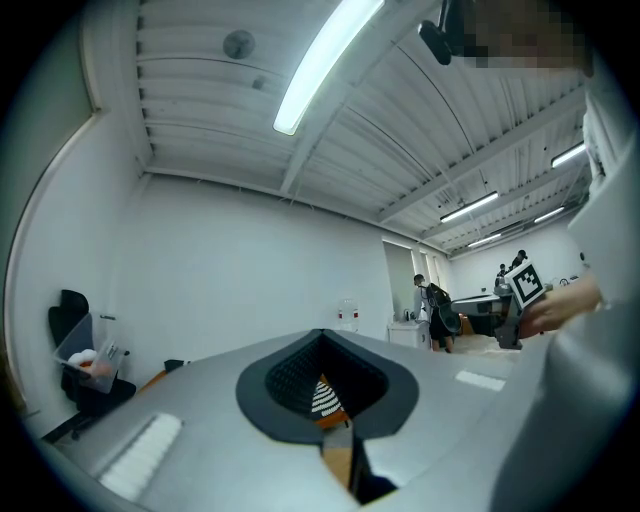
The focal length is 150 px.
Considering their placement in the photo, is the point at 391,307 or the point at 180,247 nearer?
the point at 180,247

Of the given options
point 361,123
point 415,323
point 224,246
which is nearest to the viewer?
point 361,123

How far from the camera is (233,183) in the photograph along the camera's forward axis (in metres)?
1.637

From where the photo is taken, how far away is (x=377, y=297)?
244.9 centimetres

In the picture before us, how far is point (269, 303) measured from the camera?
1598 millimetres

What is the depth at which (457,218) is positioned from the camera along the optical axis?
2.880 m

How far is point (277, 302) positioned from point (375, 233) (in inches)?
90.21

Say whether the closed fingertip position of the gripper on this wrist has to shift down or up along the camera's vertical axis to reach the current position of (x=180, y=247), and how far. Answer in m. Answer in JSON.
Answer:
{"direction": "up", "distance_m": 0.154}

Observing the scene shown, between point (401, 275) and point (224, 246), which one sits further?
point (401, 275)

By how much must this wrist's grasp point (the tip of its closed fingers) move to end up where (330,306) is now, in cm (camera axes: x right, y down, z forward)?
(11.6, 61.2, 184.8)

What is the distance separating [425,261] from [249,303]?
493.9cm

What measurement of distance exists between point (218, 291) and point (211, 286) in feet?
0.297

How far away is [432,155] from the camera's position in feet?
4.814

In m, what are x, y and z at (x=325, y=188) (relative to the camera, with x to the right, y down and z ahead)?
(0.063, -1.023, 2.137)

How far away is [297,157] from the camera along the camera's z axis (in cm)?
141.1

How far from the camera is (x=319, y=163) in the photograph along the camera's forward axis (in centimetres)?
170.7

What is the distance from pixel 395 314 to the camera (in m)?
2.656

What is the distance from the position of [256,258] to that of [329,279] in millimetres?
1001

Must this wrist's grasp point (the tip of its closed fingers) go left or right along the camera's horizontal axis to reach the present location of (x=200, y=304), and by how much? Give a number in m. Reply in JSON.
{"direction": "left", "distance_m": 1.216}

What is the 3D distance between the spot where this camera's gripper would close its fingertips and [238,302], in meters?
1.651

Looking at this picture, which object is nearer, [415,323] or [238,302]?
[238,302]

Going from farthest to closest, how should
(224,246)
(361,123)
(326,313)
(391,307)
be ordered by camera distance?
1. (391,307)
2. (326,313)
3. (224,246)
4. (361,123)

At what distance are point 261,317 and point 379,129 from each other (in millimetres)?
2383

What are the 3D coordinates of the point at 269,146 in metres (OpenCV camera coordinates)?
(-0.578, -1.236, 1.418)

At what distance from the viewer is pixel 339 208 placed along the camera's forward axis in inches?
92.02

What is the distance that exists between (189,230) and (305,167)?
5.175 ft

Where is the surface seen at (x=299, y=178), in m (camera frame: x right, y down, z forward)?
(-0.296, -1.069, 1.908)
